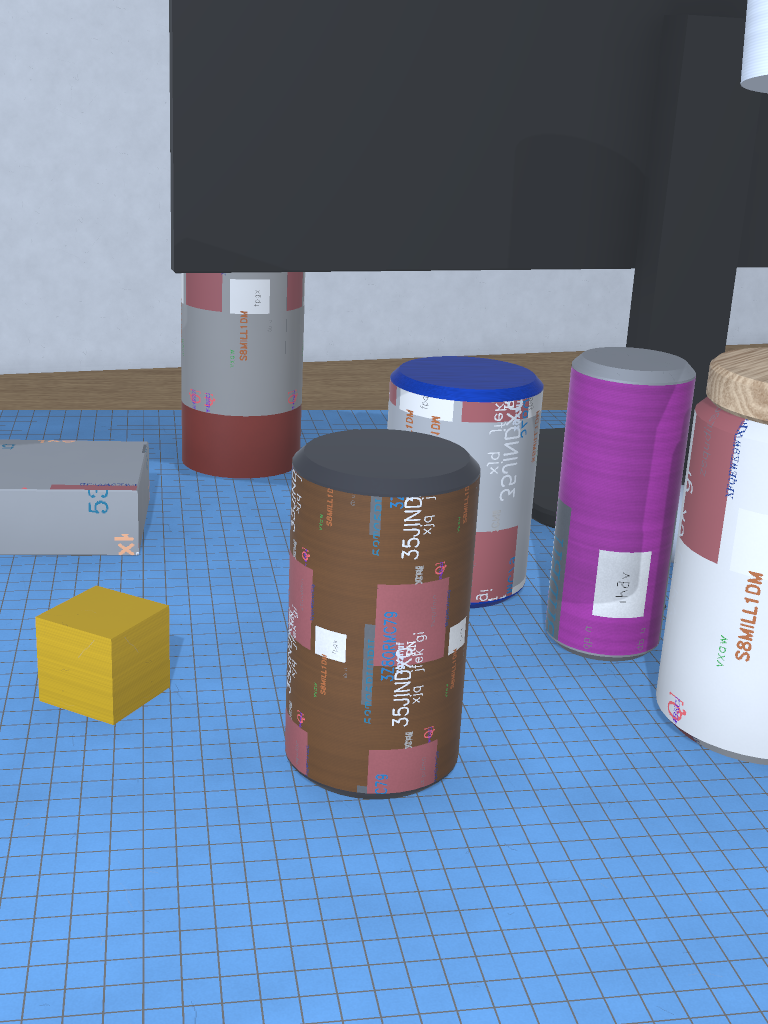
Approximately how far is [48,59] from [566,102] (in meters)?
3.12

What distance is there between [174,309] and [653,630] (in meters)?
3.43

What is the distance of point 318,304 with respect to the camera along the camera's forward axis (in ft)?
13.16

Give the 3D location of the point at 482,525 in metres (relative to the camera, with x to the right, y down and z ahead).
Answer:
(0.047, 0.006, 0.603)

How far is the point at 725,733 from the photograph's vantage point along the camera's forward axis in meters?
0.49

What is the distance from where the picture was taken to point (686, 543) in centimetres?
49.4

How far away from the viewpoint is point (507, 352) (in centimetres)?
431.1

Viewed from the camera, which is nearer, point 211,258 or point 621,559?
point 621,559

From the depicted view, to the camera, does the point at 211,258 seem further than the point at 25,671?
Yes

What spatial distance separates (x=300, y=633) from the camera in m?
0.45

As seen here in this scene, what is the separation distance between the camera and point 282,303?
76.3cm

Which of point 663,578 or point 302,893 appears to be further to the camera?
point 663,578

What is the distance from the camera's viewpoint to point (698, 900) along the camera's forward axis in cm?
41.3

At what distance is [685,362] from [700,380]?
0.813 feet

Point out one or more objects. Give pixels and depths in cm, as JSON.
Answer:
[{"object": "block", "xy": [103, 653], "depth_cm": 49.1}]

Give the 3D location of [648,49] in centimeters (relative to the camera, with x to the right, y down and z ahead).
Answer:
(15.1, -26.4, 72.9)

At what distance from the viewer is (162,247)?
12.390 feet

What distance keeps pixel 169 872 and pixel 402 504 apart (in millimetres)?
141
